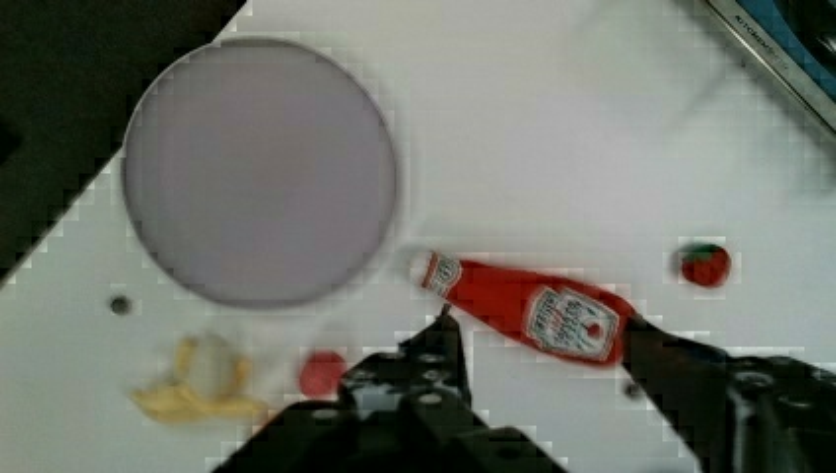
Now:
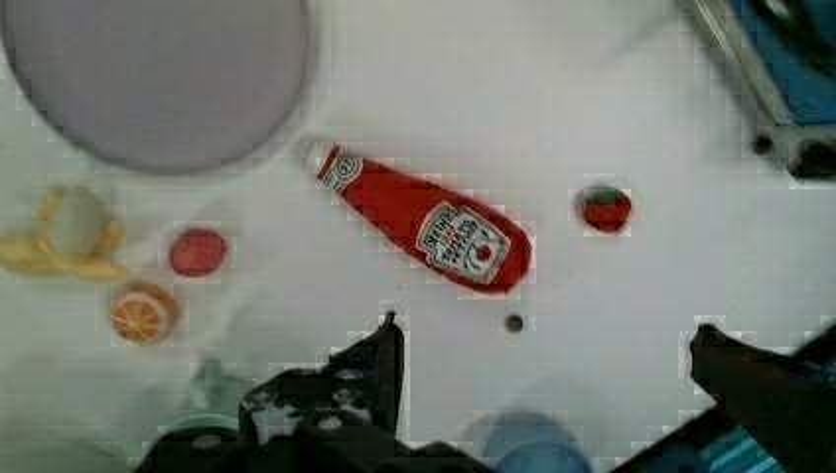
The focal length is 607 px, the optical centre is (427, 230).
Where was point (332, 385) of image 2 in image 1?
on the gripper
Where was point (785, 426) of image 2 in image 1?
on the gripper
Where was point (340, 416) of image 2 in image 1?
on the gripper
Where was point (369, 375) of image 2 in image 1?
on the gripper
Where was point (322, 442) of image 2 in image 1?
on the gripper
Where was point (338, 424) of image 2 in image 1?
on the gripper
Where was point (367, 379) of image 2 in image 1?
on the gripper
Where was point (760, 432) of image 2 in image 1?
on the gripper
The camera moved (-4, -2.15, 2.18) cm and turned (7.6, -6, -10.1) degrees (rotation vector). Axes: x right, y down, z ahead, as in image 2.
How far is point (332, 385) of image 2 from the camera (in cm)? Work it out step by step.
Match in image 1: it moves with the camera, so can't triangulate
Depth by eye ≈ 11.7 cm
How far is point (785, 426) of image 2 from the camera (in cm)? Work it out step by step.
Match in image 1: it moves with the camera, so can't triangulate
Depth by eye ≈ 12.9 cm
